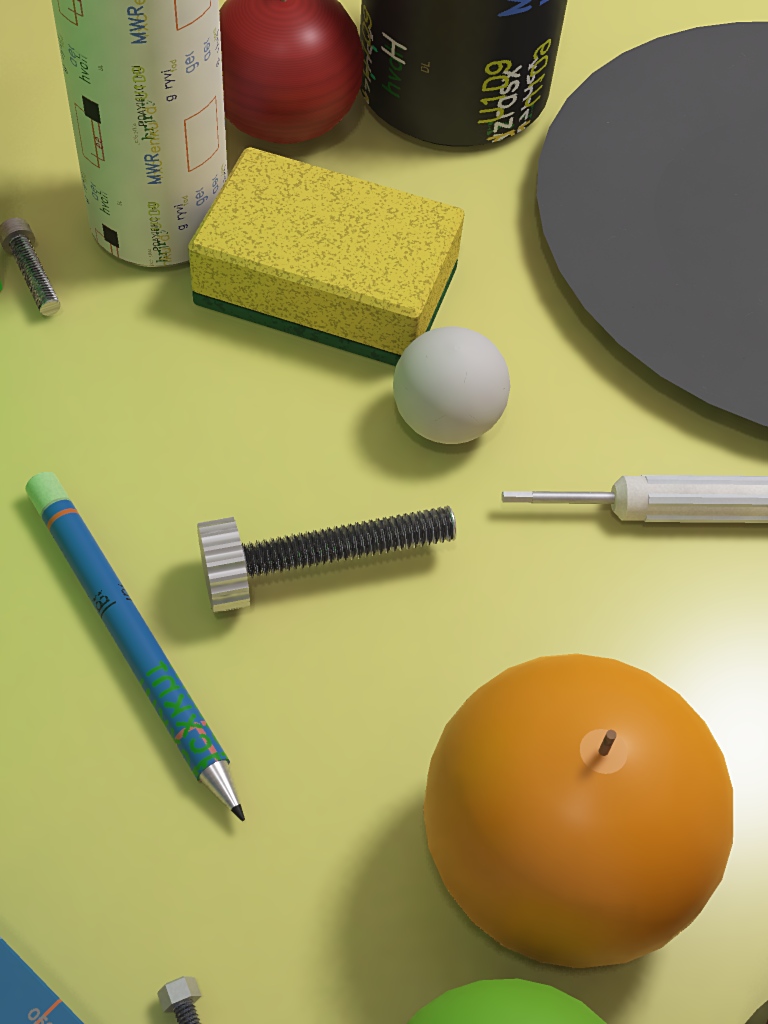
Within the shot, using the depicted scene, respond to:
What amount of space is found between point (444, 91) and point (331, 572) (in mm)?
203

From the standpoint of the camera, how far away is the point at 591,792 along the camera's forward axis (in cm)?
34.2

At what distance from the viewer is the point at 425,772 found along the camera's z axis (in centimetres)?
42.2

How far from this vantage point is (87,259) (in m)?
0.525

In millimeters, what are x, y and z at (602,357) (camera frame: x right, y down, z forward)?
(80, -57, 514)

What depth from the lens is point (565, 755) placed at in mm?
346

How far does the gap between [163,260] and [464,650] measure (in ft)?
0.616

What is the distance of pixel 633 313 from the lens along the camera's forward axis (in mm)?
509

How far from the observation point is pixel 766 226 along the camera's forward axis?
1.801ft

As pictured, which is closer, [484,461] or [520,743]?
[520,743]

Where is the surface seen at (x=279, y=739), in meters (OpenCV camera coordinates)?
(-0.032, 0.069, 0.425)

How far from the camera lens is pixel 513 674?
0.372 m

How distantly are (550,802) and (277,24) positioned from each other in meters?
0.317

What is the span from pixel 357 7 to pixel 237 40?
11.1cm

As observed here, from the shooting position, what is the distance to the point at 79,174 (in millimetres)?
549

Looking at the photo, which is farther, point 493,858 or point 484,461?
point 484,461

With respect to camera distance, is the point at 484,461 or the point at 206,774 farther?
the point at 484,461
